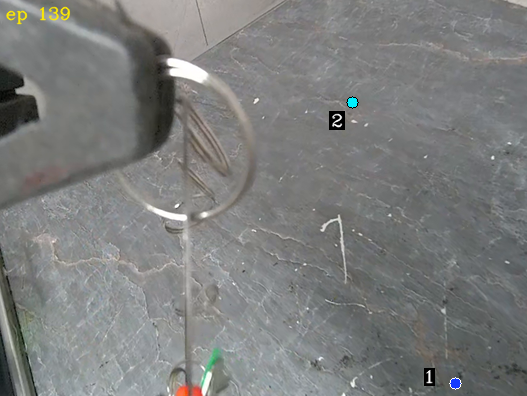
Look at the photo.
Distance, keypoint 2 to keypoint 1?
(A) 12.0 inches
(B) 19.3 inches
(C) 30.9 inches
(A) 12.0 inches
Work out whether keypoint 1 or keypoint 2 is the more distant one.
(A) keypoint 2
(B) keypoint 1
(A) keypoint 2
